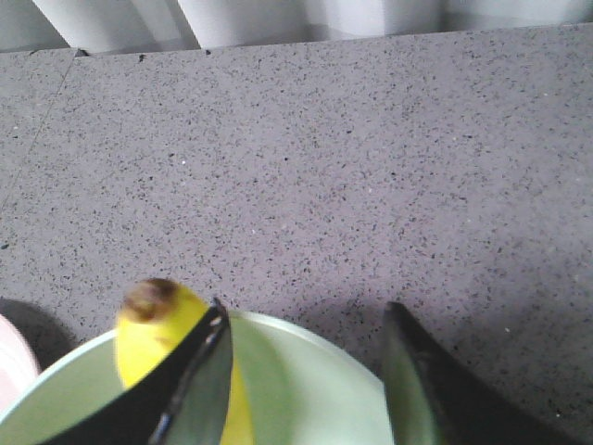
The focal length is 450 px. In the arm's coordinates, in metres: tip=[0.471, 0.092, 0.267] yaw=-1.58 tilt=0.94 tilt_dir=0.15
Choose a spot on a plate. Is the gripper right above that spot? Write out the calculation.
Plate: at (311, 394)
Going straight down, the gripper lands at: (335, 378)
Error right in the picture ≈ -0.016 m
Error up in the picture ≈ 0.002 m
Picture right, in the arm's axes = (cos(yaw), sin(yaw)) = (cos(-1.58), sin(-1.58)) = (-0.009, -1.000)
Picture up, in the arm's axes = (-sin(yaw), cos(yaw)) = (1.000, -0.009)
Move = error right × picture right + error up × picture up = -0.016 × (-0.009, -1.000) + 0.002 × (1.000, -0.009) = (0.002, 0.016) m
Target = tip + move = (0.471, 0.092) + (0.002, 0.016) = (0.473, 0.108) m
Length of the move = √(0.002² + 0.016²) = 0.016 m
Lined up (within 0.02 m)? 0.016 < 0.02, so yes
